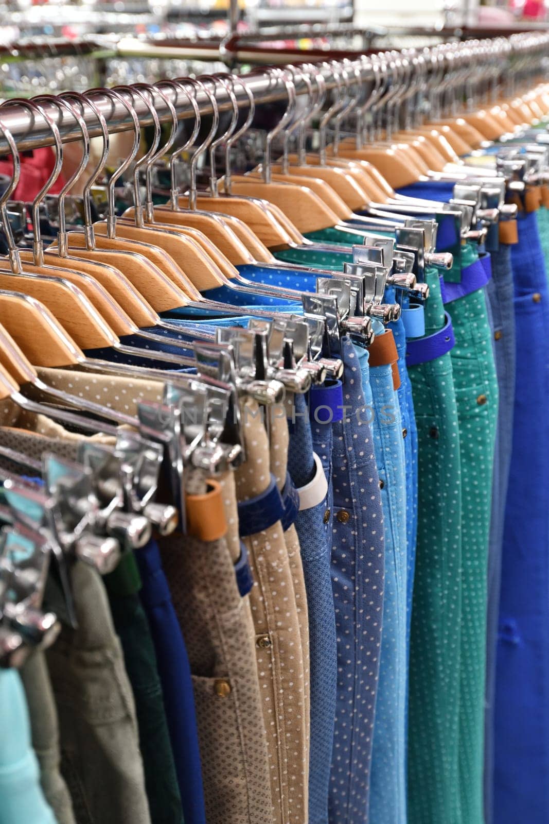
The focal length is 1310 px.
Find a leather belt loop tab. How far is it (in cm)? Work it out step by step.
Pixel: (207, 513)
Opposite edges: (205, 539), (208, 480)
Apparent size = sqrt((208 - 205)^2 + (539 - 480)^2) = 59 px
Physical size ≈ 4.1 cm
Distance from the camera = focal length * physical size / apparent size = 1310 * 4.1 / 59 = 91.0 cm
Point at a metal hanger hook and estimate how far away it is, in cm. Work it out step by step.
Pixel: (77, 171)
Opposite edges: (66, 256), (71, 105)
Apparent size = sqrt((71 - 66)^2 + (256 - 105)^2) = 151 px
Physical size ≈ 13.1 cm
Distance from the camera = focal length * physical size / apparent size = 1310 * 13.1 / 151 = 113.6 cm
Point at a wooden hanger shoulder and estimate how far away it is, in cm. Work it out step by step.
Pixel: (207, 226)
Opposite edges: (131, 207), (252, 258)
Apparent size = sqrt((252 - 131)^2 + (258 - 207)^2) = 131 px
Physical size ≈ 12.5 cm
Distance from the camera = focal length * physical size / apparent size = 1310 * 12.5 / 131 = 125.0 cm
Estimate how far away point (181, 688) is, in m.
0.921
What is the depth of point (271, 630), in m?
1.035
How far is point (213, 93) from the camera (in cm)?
127.1
